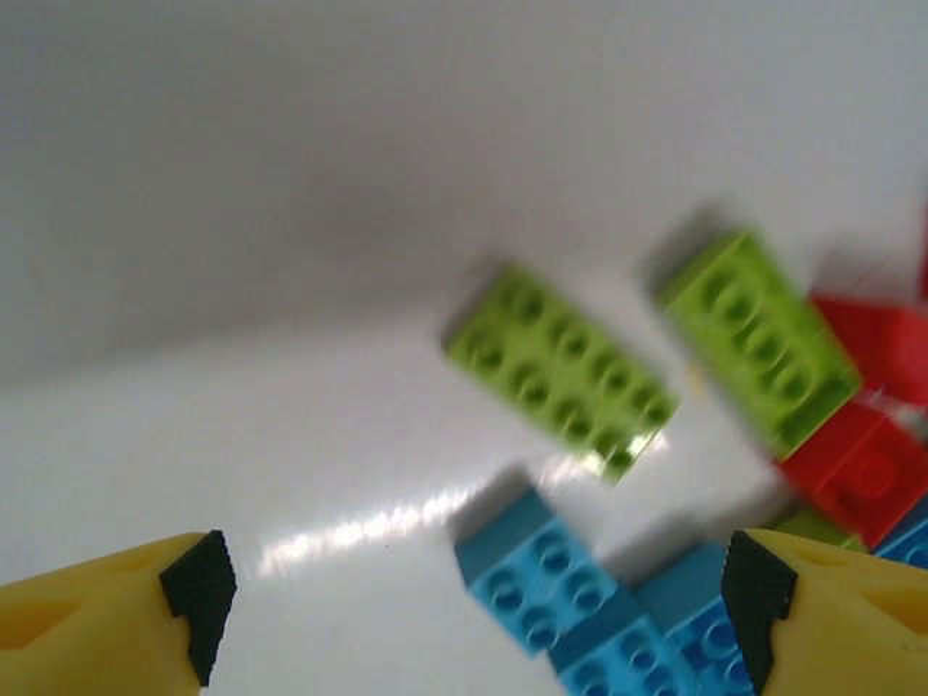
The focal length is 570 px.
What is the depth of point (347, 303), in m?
0.147
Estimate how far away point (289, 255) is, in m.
0.142
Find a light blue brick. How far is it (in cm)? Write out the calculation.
Pixel: (540, 583)
Edges: (487, 524), (576, 623)
Size in pixels = √((576 - 487)² + (623 - 524)²) = 133 px
Physical size ≈ 3.6 cm
Distance = focal length × physical size / size in pixels = 570 × 3.6 / 133 = 15.4 cm
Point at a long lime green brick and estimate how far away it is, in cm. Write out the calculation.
Pixel: (527, 344)
Edges: (529, 416), (598, 328)
Size in pixels = √((598 - 529)² + (416 - 328)²) = 112 px
Physical size ≈ 3.0 cm
Distance = focal length × physical size / size in pixels = 570 × 3.0 / 112 = 15.3 cm
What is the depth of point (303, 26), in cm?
13.2
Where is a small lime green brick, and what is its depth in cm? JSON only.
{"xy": [806, 522], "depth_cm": 17.7}
